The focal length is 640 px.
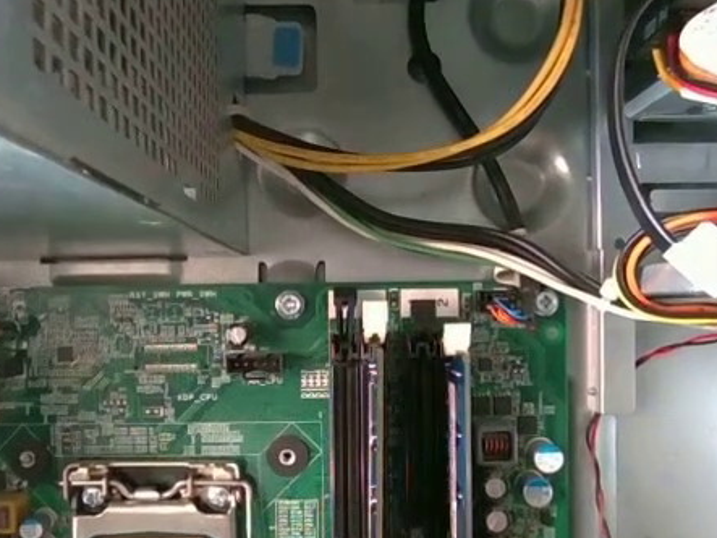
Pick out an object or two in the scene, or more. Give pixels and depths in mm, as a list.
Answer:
- power supply box [34,65]: 61 mm

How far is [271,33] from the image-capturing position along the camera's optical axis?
0.20 meters

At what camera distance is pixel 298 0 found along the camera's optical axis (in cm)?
19.8

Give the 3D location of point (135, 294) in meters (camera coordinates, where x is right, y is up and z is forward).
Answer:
(-0.064, -0.007, 0.182)

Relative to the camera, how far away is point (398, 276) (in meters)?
0.19

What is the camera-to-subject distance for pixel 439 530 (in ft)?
0.54

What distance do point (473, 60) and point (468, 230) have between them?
53mm

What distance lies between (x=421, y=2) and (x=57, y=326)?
0.468 ft

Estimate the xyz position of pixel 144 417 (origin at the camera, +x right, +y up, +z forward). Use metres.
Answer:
(-0.061, -0.042, 0.179)

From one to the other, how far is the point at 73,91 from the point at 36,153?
11mm

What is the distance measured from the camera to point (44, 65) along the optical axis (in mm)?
63

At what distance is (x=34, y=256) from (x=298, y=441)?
0.09 metres

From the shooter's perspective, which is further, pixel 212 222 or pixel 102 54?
pixel 212 222

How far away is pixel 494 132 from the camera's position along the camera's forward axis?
0.502 ft

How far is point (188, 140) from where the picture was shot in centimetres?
12.3

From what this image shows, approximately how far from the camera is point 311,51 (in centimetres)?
19.7

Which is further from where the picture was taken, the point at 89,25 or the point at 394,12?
the point at 394,12

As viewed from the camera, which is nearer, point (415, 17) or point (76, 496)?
point (76, 496)
